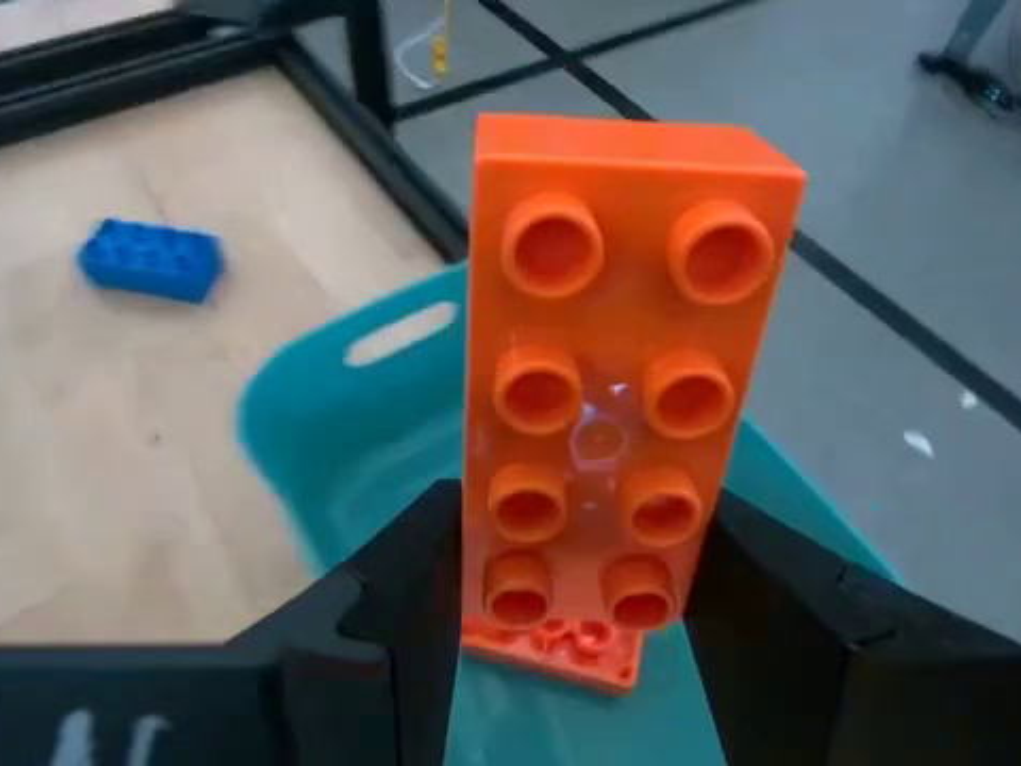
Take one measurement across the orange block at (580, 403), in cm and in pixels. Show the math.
True span: about 3.0 cm
Opposite edges: (466, 396), (738, 413)
Span in pixels = sqrt((738 - 466)^2 + (413 - 396)^2) = 273 px
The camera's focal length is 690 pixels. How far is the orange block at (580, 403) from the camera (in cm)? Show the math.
Depth = focal length * true span / span in pixels = 690 * 3.0 / 273 = 7.6 cm
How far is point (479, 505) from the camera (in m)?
0.09
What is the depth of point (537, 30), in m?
2.09
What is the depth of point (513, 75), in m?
1.94
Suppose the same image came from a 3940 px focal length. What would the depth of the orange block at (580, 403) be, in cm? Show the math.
Depth = focal length * true span / span in pixels = 3940 * 3.0 / 273 = 43.3 cm
